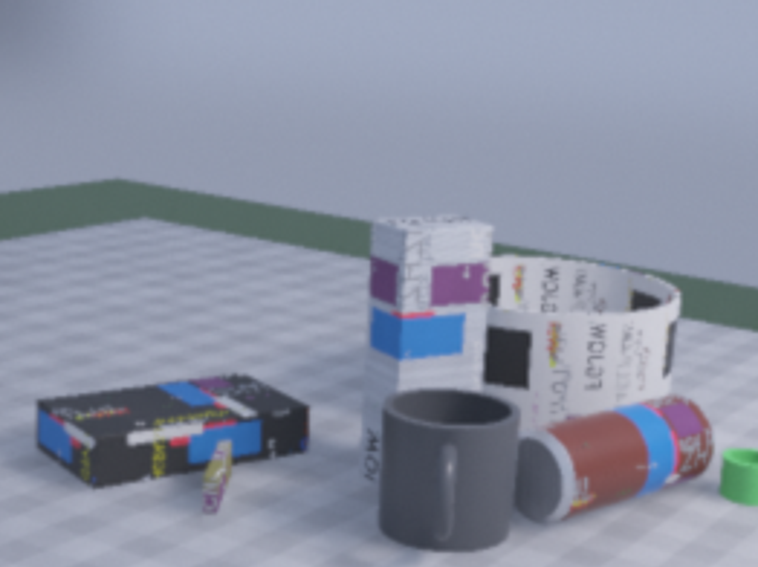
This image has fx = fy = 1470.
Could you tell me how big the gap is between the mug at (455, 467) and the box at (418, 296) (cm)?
~2 centimetres
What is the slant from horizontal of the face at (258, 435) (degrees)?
~90°
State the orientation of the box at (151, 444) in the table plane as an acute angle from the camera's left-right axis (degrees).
~35°
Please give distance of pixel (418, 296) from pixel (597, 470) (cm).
~14 centimetres
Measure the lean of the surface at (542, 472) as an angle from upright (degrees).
~1°
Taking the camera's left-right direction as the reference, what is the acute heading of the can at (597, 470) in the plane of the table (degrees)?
~41°
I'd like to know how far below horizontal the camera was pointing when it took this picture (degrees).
~12°
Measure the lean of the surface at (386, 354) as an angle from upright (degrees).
~0°
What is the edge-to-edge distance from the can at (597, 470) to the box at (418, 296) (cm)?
~4 centimetres
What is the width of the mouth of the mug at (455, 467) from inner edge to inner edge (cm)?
~6 centimetres
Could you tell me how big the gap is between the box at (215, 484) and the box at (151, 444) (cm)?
~1 centimetre
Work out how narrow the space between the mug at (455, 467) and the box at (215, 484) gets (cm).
~9 centimetres
